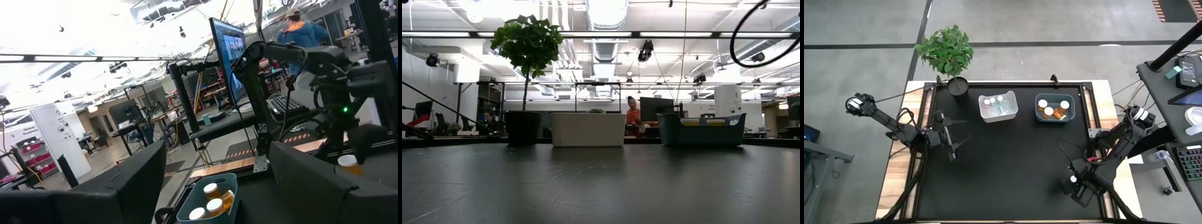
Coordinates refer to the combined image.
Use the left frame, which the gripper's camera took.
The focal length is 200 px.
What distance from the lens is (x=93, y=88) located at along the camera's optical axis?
5.12m

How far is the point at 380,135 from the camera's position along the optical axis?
0.40 metres

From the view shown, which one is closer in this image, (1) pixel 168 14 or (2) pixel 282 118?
(2) pixel 282 118

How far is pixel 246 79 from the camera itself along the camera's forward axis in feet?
2.10

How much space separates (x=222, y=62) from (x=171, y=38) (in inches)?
171.60

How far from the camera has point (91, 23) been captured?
3.48 m

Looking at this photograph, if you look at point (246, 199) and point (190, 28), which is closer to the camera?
point (246, 199)

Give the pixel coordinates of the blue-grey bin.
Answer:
(208, 199)

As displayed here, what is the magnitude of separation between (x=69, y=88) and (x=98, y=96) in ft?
2.11

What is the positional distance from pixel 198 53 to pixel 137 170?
201.27 inches

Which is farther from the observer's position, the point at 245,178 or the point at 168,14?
the point at 168,14

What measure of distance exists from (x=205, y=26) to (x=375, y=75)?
186.10 inches

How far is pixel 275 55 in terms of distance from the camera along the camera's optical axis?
53.9 cm

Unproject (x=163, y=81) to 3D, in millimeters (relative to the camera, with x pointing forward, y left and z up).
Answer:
(5223, 973, 830)

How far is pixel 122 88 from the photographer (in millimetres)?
5196

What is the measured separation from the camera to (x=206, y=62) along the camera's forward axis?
123.8cm

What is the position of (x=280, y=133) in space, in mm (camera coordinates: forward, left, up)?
(671, -267, -65)

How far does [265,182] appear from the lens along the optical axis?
25.93 inches

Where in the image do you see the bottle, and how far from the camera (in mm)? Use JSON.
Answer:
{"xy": [348, 163], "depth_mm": 489}
